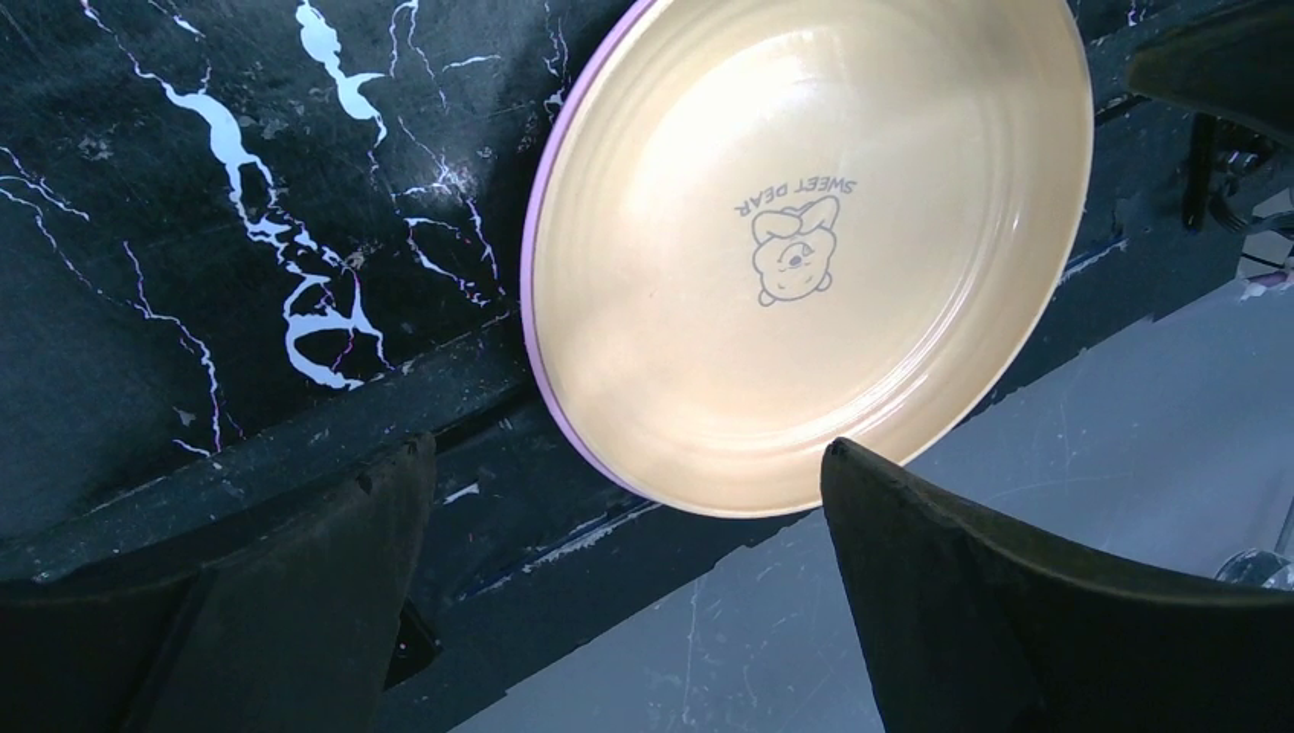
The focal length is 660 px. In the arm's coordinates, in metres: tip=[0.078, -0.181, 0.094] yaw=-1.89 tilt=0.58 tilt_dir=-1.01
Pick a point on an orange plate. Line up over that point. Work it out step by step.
Orange plate: at (811, 187)
Spot straight below the gripper: (555, 358)
Error right in the picture: about 0.096 m
Error up in the picture: about 0.041 m
Picture right, in the arm's axes = (cos(yaw), sin(yaw)) = (cos(-1.89), sin(-1.89)) = (-0.314, -0.949)
Picture up, in the arm's axes = (-sin(yaw), cos(yaw)) = (0.949, -0.314)
Move = error right * picture right + error up * picture up = 0.096 * (-0.314, -0.949) + 0.041 * (0.949, -0.314) = (0.009, -0.104) m
New position = tip + move = (0.078, -0.181) + (0.009, -0.104) = (0.087, -0.285) m
Length of the move = sqrt(0.009^2 + (-0.104)^2) = 0.104 m
Lined up to begin with (within 0.02 m)? 0.104 >= 0.02, so no
